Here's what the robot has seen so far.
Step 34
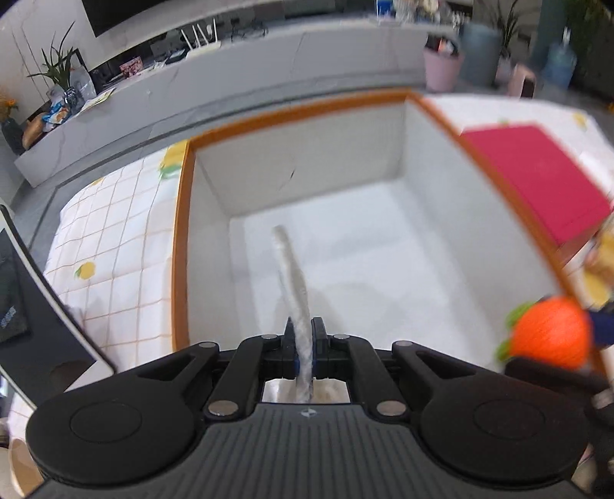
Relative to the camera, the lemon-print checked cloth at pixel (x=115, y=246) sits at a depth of 30.8 centimetres.
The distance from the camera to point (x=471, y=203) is 17.6 centimetres.
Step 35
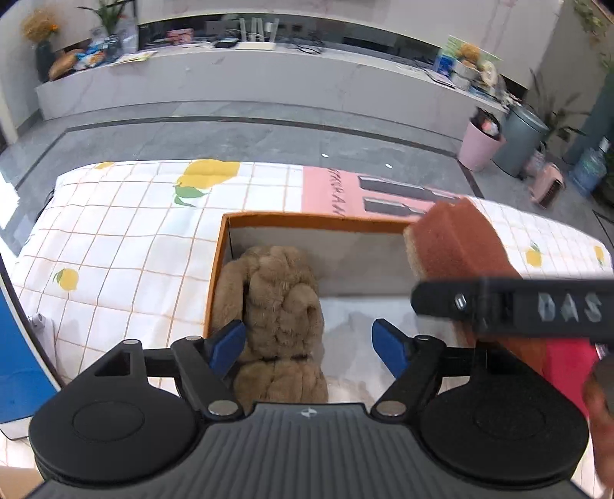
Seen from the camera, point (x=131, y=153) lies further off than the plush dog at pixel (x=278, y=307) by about 85.4 centimetres.
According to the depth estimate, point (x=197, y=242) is 29.3 centimetres from the camera.
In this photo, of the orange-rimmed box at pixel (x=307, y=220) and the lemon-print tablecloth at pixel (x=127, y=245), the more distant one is the lemon-print tablecloth.
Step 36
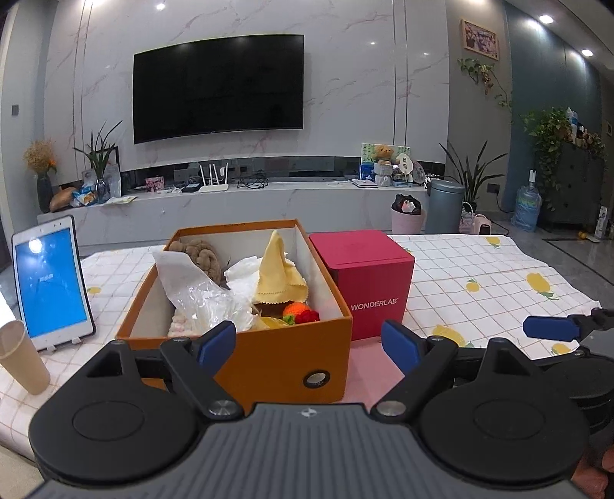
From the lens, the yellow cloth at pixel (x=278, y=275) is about 37.6 centimetres away.
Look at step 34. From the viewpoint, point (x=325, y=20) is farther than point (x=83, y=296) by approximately 96.6 centimetres.
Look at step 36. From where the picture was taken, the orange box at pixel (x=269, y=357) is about 23.6 centimetres away.
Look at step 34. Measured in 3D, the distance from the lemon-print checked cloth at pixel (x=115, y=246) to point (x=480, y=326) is 40.5 centimetres.
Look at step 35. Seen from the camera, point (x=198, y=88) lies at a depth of 126.5 centimetres.
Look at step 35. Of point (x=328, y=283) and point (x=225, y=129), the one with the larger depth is point (x=225, y=129).
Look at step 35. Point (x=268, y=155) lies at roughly 107.9 centimetres from the camera.
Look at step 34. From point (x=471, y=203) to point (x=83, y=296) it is 41.4 centimetres.
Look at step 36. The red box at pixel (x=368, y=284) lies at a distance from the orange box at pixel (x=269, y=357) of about 16.4 centimetres.
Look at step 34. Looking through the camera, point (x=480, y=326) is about 19.6 centimetres away.
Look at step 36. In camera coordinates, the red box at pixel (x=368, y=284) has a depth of 34.7 centimetres.
